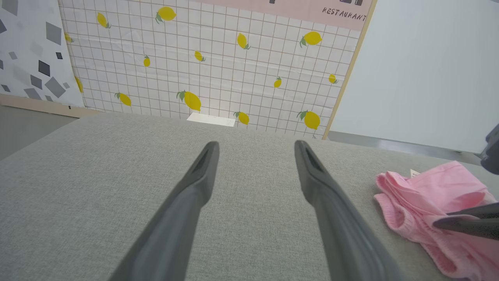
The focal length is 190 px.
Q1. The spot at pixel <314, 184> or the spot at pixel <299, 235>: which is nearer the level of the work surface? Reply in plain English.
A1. It's the spot at pixel <299, 235>.

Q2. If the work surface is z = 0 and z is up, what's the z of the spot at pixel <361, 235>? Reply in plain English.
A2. It's 0.146m up.

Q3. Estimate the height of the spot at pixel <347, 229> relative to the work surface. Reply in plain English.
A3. It's 0.145m up.

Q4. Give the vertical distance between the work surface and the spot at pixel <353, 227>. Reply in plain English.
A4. Its height is 0.146m.

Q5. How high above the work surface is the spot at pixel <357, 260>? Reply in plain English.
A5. Its height is 0.145m.

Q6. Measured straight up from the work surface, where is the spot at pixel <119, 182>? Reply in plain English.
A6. Its height is 0.000m.

